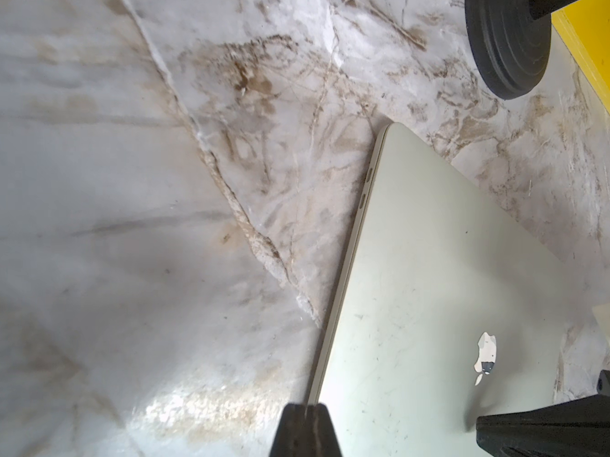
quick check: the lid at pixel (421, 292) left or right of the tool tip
To reach the lid at pixel (421, 292), the hand has to go right.

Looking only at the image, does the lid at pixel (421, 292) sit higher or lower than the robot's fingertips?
In the image, the lid at pixel (421, 292) appears higher than the robot's fingertips.

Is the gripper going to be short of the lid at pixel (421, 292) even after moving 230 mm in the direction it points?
No.

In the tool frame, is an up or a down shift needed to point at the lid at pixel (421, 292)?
For pointing at the lid at pixel (421, 292), the required vertical shift in the tool frame is down.

